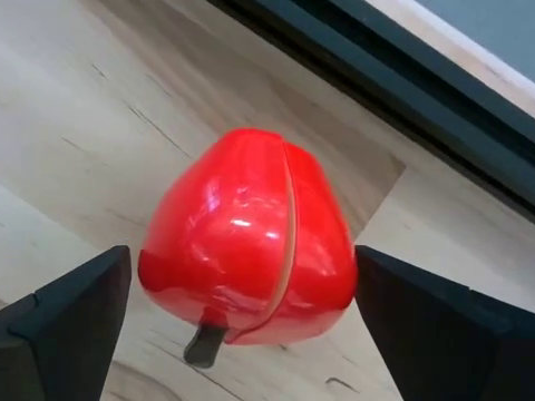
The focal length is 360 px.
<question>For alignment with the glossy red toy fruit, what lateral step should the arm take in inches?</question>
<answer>left: 0.1</answer>
